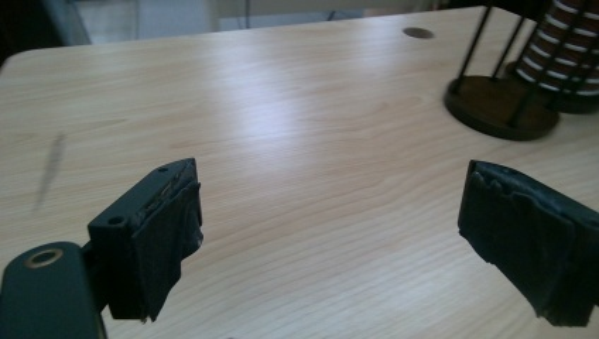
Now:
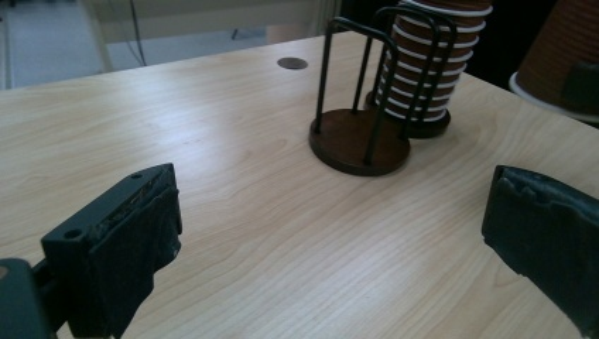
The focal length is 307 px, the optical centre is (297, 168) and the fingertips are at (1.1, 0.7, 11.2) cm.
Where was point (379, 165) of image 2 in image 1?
[525, 129]
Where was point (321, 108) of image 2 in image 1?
[464, 70]
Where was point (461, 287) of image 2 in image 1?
out of view
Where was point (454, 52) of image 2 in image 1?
out of view
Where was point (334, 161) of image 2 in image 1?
[474, 120]
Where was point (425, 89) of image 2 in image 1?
[592, 57]
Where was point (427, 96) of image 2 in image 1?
[591, 65]
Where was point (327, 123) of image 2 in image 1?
[465, 86]
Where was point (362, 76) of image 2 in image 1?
[508, 47]
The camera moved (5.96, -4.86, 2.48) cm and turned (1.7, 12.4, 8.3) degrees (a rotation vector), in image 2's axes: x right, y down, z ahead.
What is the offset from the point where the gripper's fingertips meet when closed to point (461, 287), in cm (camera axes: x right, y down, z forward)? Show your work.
Match in image 1: out of view, so can't triangulate
Estimated depth ~ 21.3 cm
Right of the camera = (x - centre x) * depth / focal length = (461 - 297) * 21.3 / 307 = 11.4 cm
Down from the camera = (y - centre y) * depth / focal length = (287 - 168) * 21.3 / 307 = 8.3 cm
Offset = (right, down, depth) - fingertips = (11.4, 8.3, 21.3) - (1.1, 0.7, 11.2) = (10.3, 7.6, 10.1) cm
Between the fingers? no
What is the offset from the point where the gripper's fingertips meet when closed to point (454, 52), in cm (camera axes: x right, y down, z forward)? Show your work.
Match in image 1: out of view, so can't triangulate
Estimated depth ~ 29.4 cm
Right of the camera = (x - centre x) * depth / focal length = (454 - 297) * 29.4 / 307 = 15.0 cm
Down from the camera = (y - centre y) * depth / focal length = (52 - 168) * 29.4 / 307 = -11.1 cm
Offset = (right, down, depth) - fingertips = (15.0, -11.1, 29.4) - (1.1, 0.7, 11.2) = (13.9, -11.8, 18.2) cm
Between the fingers? no
